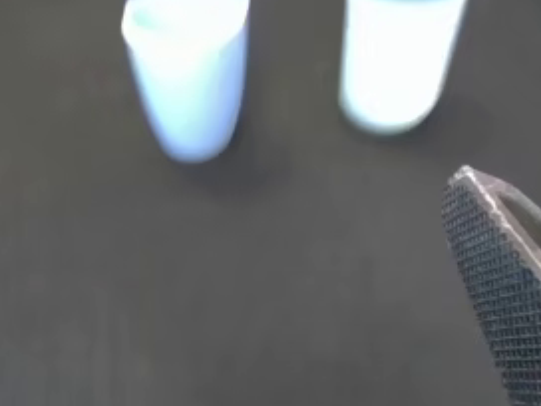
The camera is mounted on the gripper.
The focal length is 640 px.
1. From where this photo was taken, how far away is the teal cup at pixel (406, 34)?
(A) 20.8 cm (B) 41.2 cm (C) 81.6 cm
(B) 41.2 cm
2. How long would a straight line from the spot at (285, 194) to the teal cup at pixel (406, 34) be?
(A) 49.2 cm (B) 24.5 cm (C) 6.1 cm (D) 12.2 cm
(D) 12.2 cm
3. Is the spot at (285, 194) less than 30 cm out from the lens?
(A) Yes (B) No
(B) No
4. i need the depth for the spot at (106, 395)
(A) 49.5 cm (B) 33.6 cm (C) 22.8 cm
(B) 33.6 cm
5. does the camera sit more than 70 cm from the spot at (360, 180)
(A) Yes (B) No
(B) No
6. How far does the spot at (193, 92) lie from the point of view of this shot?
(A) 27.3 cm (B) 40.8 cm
(B) 40.8 cm
